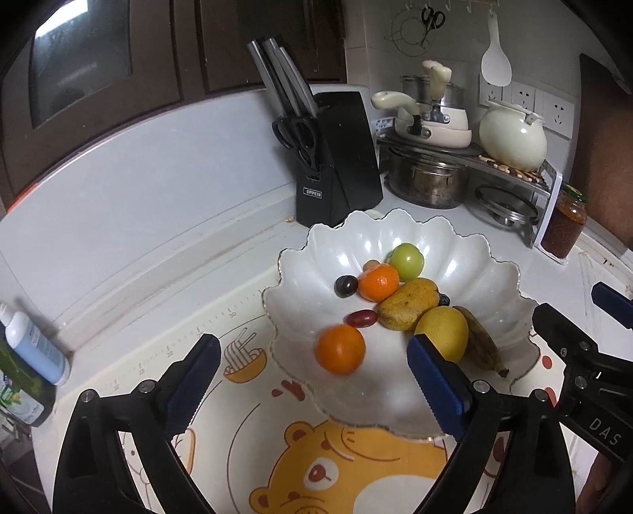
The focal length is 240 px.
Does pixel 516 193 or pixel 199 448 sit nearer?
pixel 199 448

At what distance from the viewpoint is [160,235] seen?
1.037 ft

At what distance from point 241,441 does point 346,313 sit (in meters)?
0.179

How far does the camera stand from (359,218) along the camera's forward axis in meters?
0.318

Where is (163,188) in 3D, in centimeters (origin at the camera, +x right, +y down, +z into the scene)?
(-21.5, -11.6, 28.9)

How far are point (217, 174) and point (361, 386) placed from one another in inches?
13.74

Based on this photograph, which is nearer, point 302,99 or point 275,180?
point 302,99

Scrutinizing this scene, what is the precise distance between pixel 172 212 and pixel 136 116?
17.9 cm

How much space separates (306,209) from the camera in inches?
16.32

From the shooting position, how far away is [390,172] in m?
0.501

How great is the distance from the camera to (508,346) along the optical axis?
177mm

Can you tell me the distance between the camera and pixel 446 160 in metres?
0.389

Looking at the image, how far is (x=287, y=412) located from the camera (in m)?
0.199

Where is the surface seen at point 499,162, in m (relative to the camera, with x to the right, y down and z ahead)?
(0.368, -0.210, 0.342)

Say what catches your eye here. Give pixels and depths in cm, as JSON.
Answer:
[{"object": "scalloped white bowl", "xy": [495, 273], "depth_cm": 23.9}]

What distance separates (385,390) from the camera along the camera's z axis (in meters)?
0.198

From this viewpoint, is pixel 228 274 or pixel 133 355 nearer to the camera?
pixel 133 355

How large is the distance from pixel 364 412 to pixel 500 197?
0.532m
